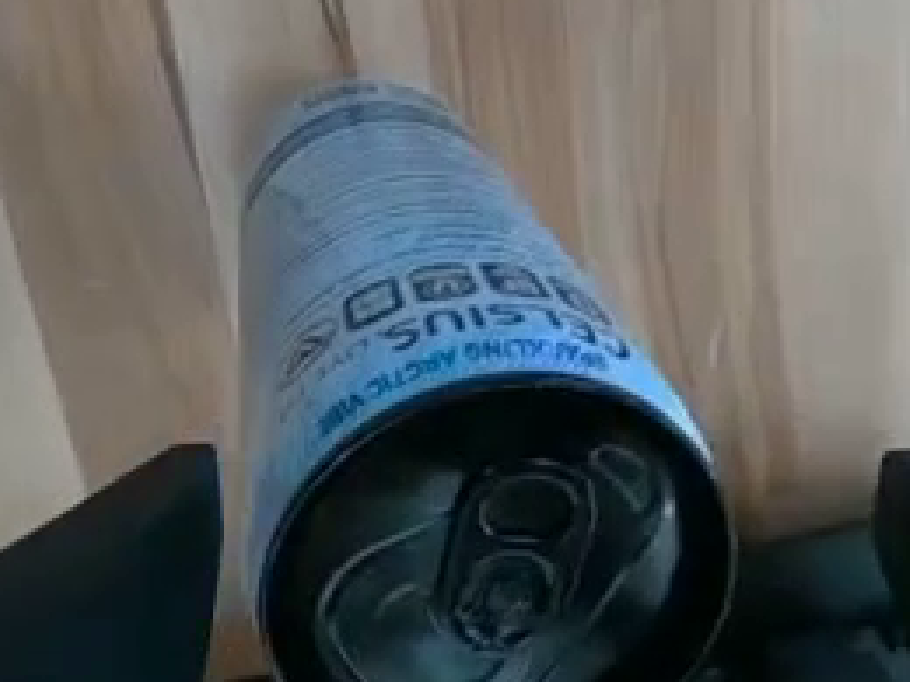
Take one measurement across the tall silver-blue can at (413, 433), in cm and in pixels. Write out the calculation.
Physical span: about 5.2 cm
Opposite edges: (243, 443), (690, 419)
Span in the image = sqrt((690 - 243)^2 + (443 - 419)^2) = 448 px
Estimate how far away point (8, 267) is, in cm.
25.9
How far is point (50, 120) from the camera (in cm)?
25.0
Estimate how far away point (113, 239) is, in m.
0.26
